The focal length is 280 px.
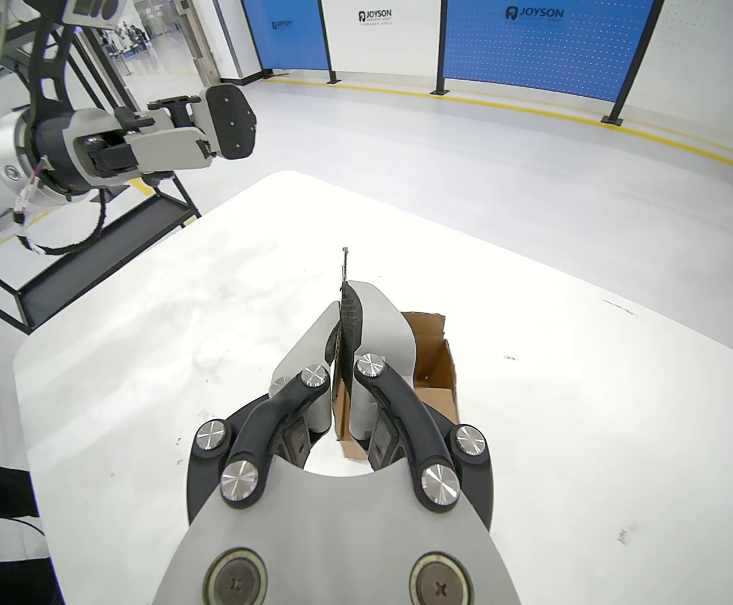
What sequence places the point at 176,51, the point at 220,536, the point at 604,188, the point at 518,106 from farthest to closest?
1. the point at 176,51
2. the point at 518,106
3. the point at 604,188
4. the point at 220,536

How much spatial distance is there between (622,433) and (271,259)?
45.5 centimetres

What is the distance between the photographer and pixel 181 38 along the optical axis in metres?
3.367

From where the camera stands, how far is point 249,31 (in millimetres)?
3232

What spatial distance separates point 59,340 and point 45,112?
36.2 cm

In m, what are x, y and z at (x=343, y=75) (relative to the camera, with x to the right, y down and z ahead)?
(0.011, -2.546, 2.949)

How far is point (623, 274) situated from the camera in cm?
104.3

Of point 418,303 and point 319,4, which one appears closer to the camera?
point 418,303

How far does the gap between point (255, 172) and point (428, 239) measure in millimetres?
2069

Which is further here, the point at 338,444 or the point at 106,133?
the point at 338,444

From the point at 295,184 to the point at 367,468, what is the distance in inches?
19.87

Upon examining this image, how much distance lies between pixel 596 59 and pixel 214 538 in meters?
2.878

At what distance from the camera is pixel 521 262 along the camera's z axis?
1.127 feet

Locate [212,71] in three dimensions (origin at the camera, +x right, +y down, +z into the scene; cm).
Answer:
(-173.3, -311.2, 353.6)

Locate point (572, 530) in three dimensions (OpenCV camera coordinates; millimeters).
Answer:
(177, 174, 188)

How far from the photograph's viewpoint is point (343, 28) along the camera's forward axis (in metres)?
2.562

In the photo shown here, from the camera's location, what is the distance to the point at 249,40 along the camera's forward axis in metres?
3.287

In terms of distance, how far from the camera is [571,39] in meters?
1.595

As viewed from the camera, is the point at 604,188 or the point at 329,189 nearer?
the point at 329,189

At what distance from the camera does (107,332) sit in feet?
1.301

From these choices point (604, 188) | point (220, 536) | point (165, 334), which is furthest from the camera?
point (604, 188)

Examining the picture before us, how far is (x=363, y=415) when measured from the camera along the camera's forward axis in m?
0.085

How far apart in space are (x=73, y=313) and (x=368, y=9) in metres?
3.363
